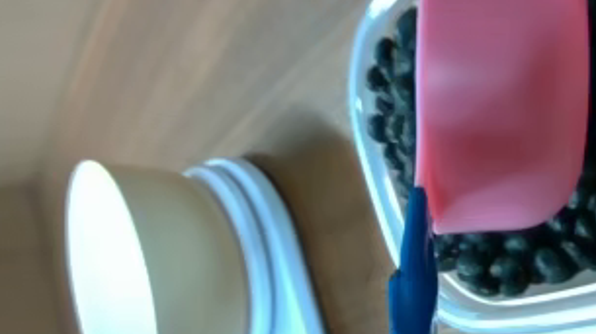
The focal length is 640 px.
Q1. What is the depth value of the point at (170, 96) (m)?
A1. 0.570 m.

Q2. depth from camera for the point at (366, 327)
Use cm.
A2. 35.7 cm.

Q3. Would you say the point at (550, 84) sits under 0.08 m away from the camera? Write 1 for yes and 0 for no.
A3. 0

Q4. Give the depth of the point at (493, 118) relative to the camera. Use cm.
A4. 12.3 cm.

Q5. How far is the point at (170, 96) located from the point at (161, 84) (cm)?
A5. 2.5 cm.

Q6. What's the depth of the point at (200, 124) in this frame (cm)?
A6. 52.4 cm.

